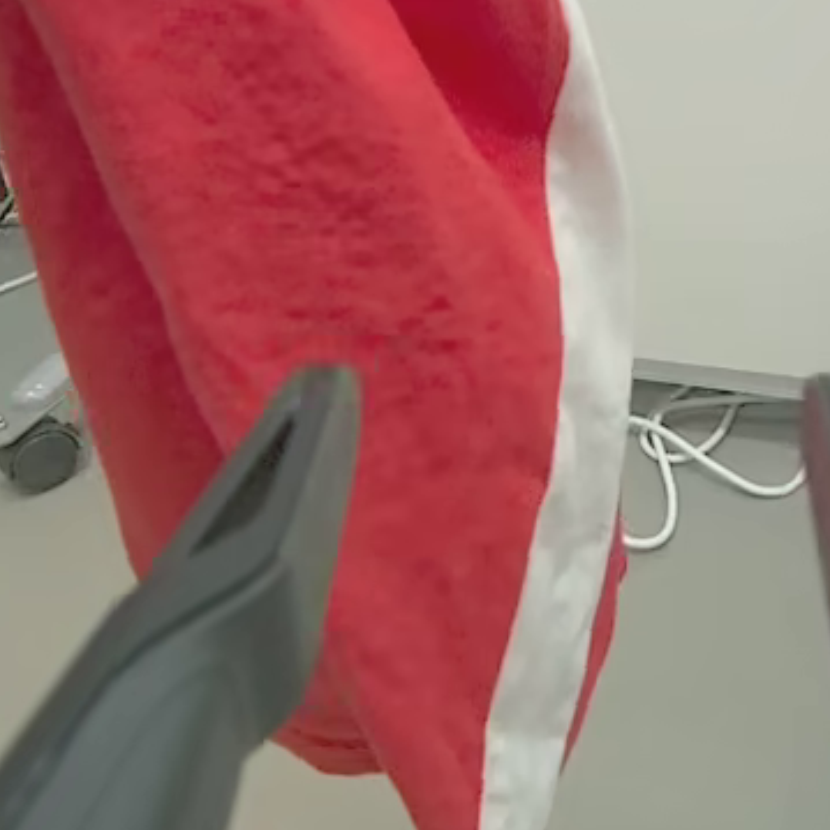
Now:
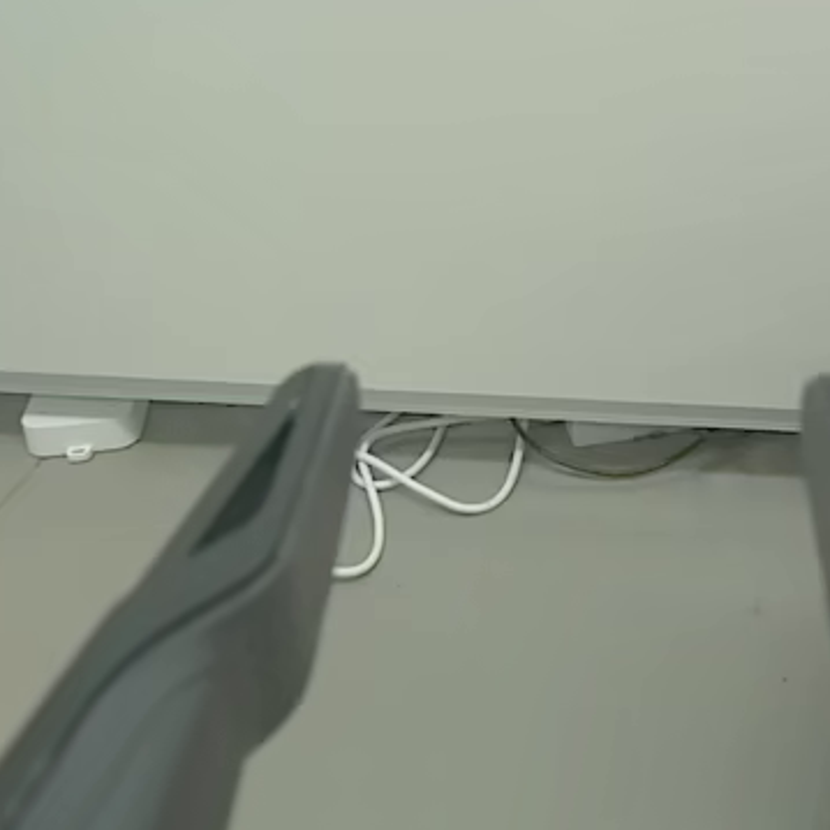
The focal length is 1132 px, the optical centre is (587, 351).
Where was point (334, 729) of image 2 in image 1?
[627, 700]
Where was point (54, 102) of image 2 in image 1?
hidden
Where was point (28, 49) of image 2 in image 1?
hidden
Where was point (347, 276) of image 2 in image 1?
[659, 245]
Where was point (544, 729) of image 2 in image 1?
out of view
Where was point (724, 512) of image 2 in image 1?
out of view
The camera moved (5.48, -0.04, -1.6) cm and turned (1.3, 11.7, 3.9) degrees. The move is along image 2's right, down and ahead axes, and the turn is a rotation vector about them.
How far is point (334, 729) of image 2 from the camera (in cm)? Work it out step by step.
Same point in image 1: (627, 700)
Lens distortion: small
Corrected for the turn = (627, 700) rotated by (-1.3, -11.7, -3.9) degrees = (419, 737)
Shift in x = 419 - 334 = 85 px
Pixels from centre = 419 - 587 = -168 px
Depth = (focal length * move right - pixels from centre * move ahead) / shift = (1132 * 5.48 - (-168) * (-1.6)) / 85 = (6203.36 - 268.8) / 85 = 5934.56 / 85 = 69.8 cm
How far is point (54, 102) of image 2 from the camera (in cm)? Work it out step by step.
Same point in image 1: hidden, so can't triangulate
Estimated depth ≈ 77.4 cm
